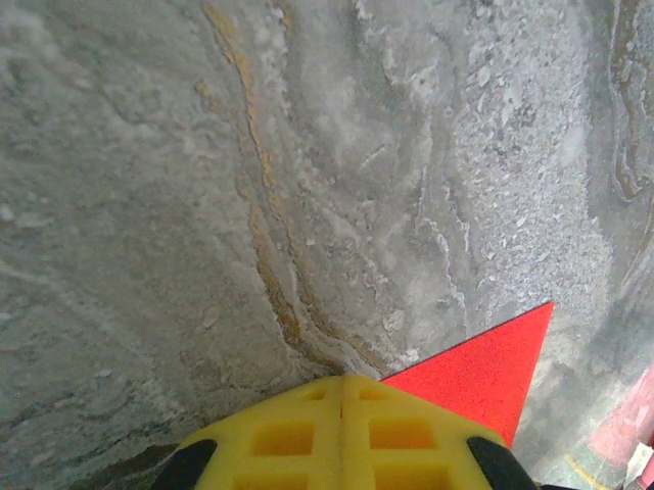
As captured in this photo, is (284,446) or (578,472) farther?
(578,472)

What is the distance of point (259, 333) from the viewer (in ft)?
0.25

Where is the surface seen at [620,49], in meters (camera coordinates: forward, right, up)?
(0.111, 0.081, 0.055)

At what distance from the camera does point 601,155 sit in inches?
4.97

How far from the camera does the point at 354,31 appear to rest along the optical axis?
65 mm

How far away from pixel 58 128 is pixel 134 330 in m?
0.03

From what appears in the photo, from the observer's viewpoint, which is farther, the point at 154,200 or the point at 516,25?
the point at 516,25

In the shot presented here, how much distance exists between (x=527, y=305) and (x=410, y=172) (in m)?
0.08

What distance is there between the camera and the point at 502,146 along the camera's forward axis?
96mm

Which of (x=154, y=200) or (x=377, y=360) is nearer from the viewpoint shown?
(x=154, y=200)

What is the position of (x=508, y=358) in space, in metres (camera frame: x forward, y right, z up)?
(0.138, 0.061, -0.039)

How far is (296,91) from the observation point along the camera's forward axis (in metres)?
0.06

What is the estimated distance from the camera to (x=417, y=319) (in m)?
0.10

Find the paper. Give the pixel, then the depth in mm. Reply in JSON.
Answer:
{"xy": [491, 373], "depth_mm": 135}

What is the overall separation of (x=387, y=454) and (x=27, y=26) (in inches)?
2.77

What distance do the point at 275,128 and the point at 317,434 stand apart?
0.05m

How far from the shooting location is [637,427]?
0.32 meters

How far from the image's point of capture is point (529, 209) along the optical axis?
0.11m
